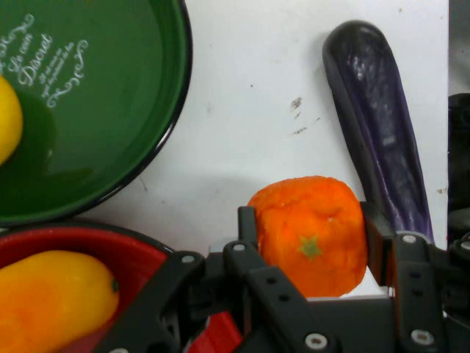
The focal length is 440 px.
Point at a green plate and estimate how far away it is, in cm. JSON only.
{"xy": [103, 111], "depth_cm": 30.7}
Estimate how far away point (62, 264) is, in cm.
25.6
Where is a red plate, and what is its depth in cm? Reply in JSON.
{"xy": [87, 245], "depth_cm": 27.2}
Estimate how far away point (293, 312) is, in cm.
10.2
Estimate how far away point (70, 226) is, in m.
0.265
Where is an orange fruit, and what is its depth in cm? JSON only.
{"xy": [313, 235], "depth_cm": 17.5}
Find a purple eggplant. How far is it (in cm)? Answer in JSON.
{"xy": [378, 121], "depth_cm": 27.9}
